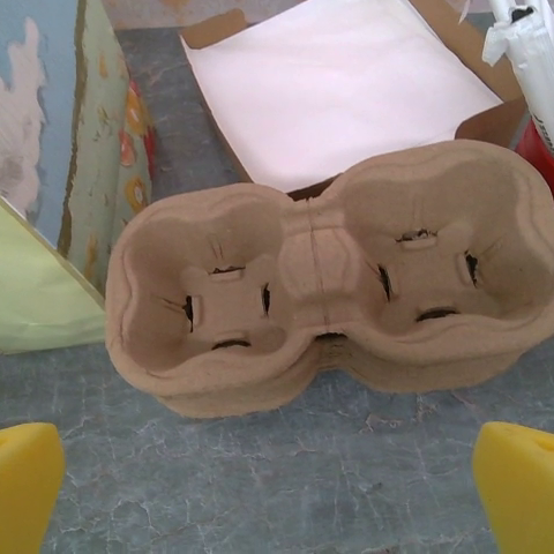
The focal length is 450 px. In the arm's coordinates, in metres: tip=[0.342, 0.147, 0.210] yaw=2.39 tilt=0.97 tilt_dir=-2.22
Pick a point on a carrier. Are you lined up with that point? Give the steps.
Carrier: at (336, 290)
Where the gripper would land, going straight down: (317, 494)
Error right in the image ≈ 0.019 m
Error up in the image ≈ 0.078 m
Image right, in the arm's axes = (cos(yaw), sin(yaw)) = (cos(2.39), sin(2.39)) = (-0.731, 0.683)
Image up, in the arm's axes = (-sin(yaw), cos(yaw)) = (-0.683, -0.731)
Move = error right · image right + error up · image up = 0.019 · (-0.731, 0.683) + 0.078 · (-0.683, -0.731) = (-0.067, -0.044) m
Target = tip + move = (0.342, 0.147) + (-0.067, -0.044) = (0.275, 0.103) m
Distance to move = √((-0.067)² + (-0.044)²) = 0.080 m
Lined up (within 0.02 m)? 0.080 ≥ 0.02, so no
